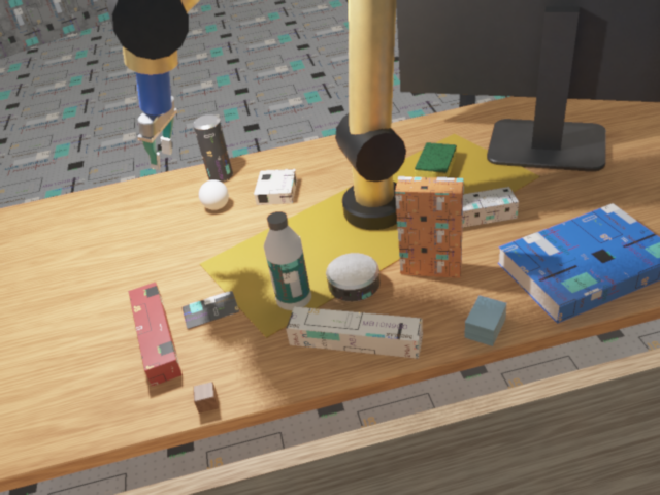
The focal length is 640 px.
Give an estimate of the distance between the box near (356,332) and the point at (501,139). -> 60.5 centimeters
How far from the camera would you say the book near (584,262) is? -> 96.6 centimeters
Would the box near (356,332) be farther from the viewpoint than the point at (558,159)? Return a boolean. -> False
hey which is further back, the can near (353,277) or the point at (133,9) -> The can near (353,277)
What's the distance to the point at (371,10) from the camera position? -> 91.6 centimeters
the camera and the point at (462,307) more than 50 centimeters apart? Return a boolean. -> True
